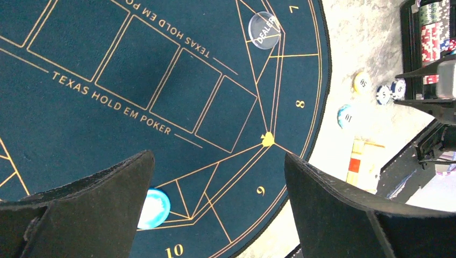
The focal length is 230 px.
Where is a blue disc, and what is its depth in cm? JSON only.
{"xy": [155, 207], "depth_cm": 28.2}
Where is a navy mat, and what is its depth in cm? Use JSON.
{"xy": [107, 64], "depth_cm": 25.0}
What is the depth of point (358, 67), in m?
0.422
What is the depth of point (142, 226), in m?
0.279
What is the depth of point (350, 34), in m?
0.404
